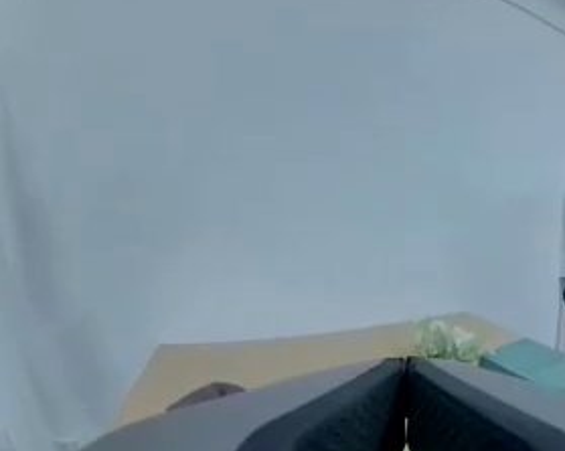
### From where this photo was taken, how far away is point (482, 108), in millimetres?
1070 millimetres.

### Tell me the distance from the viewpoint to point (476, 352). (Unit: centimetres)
58.7 centimetres.

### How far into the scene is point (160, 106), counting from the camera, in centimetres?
98.9 centimetres.

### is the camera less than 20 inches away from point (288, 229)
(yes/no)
No.

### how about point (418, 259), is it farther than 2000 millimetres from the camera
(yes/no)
No.

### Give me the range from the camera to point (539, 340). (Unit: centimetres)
112.9 centimetres.

